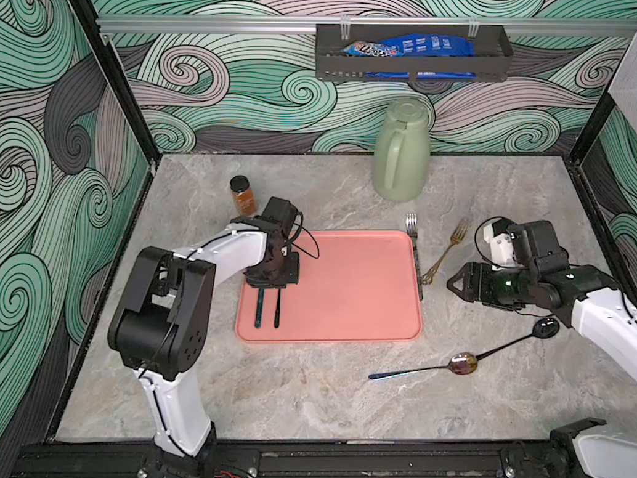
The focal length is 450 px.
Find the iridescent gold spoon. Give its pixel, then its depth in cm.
(462, 363), 84.9 cm
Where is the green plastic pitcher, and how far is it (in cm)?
(400, 169), 102.8 cm
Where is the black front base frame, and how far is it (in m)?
(238, 464), 0.752 m
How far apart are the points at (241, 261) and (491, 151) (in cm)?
87.0
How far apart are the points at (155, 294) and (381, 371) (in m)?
0.484
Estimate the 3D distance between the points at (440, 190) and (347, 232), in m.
0.278
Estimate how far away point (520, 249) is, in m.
0.684
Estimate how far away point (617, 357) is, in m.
0.528
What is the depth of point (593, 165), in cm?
122.1
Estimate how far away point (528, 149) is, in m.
1.280
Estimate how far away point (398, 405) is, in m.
0.824
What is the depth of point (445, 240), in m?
1.066
